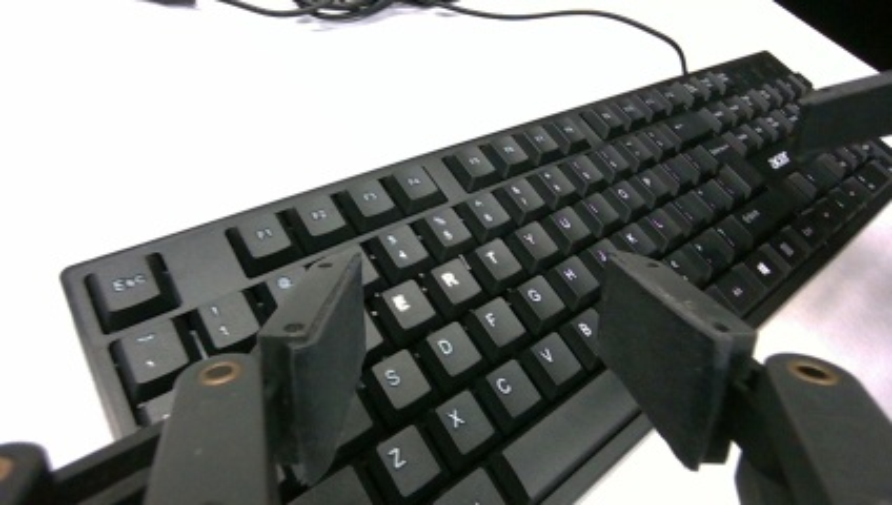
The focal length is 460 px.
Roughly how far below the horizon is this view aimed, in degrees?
54
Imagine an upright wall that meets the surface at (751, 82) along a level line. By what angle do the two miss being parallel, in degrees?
86
